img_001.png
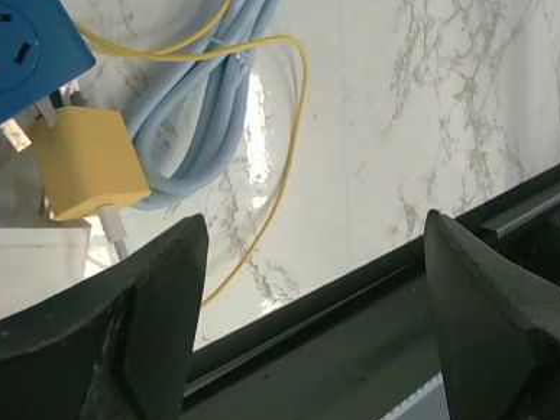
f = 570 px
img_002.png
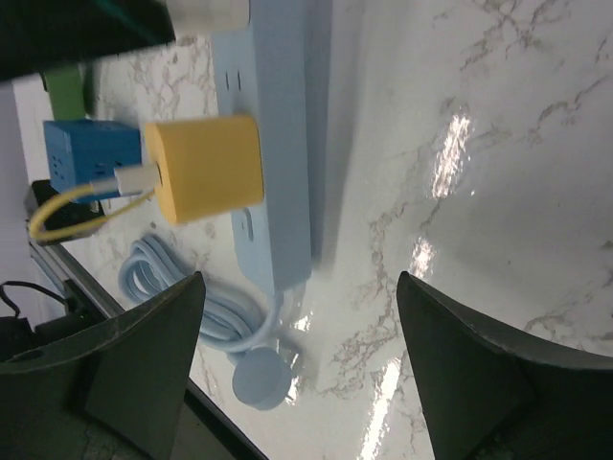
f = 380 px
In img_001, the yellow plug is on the left.
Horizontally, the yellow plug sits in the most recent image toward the left.
